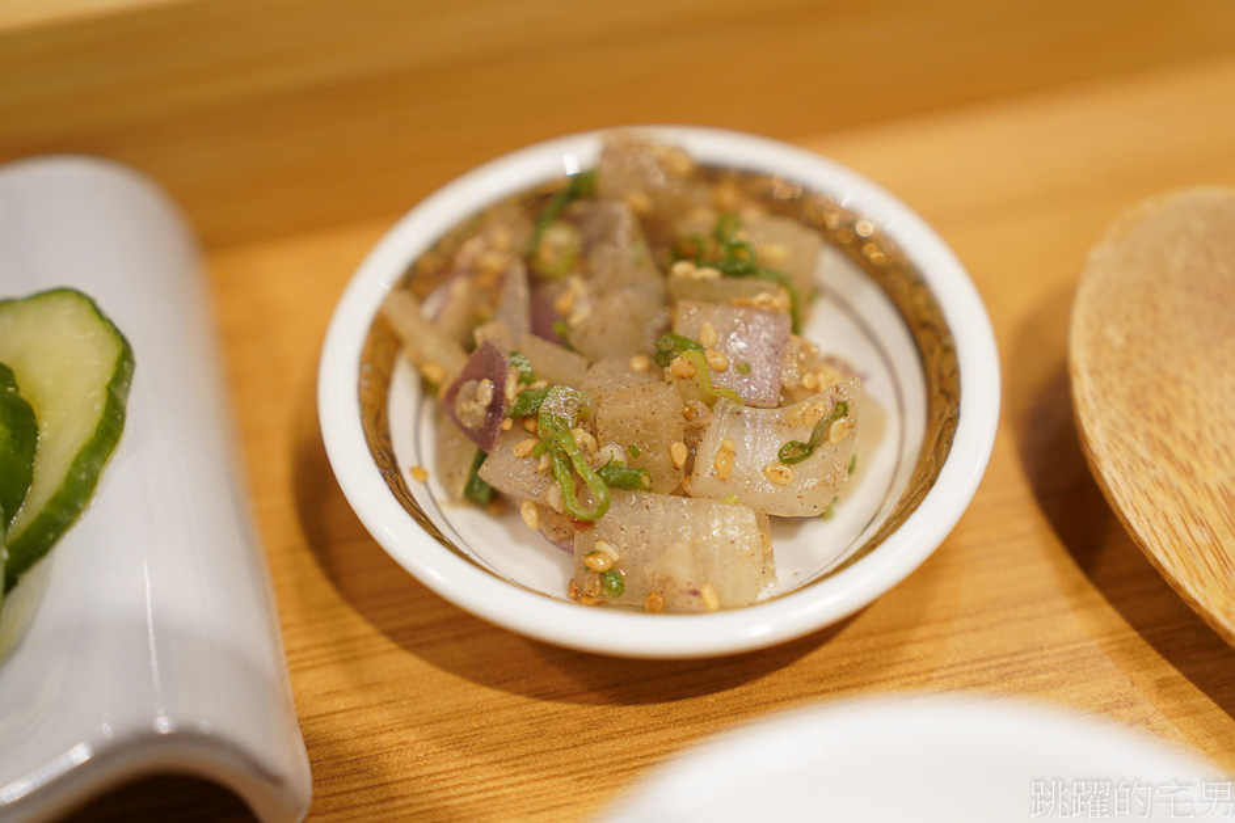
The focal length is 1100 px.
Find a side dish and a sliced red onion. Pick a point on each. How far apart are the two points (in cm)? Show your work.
Side dish: at (635, 376), depth ≈ 15.4 cm
Sliced red onion: at (479, 397), depth ≈ 15.3 cm
Offset across the image ≈ 2.2 cm
Depth offset = 15.4 - 15.3 = 0.1 cm
Total distance = sqrt(offset across the image^2 + depth offset^2) = sqrt(2.2^2 + 0.1^2) = 2.2 cm
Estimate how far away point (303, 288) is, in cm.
21.0
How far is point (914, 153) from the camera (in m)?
0.227
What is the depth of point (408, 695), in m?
0.152
